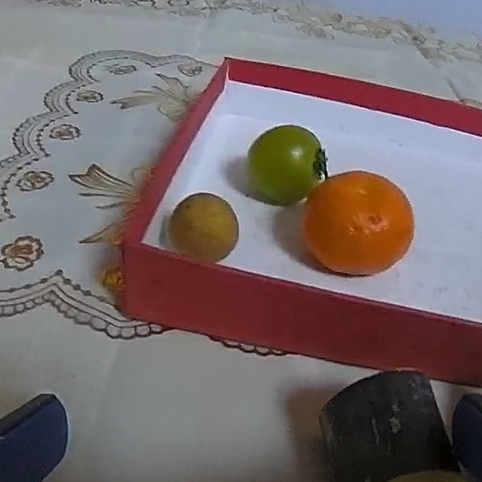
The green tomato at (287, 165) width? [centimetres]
About 3.5 cm
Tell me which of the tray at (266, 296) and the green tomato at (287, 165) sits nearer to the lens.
The tray
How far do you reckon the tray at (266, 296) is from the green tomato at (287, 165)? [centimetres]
About 8.8 cm
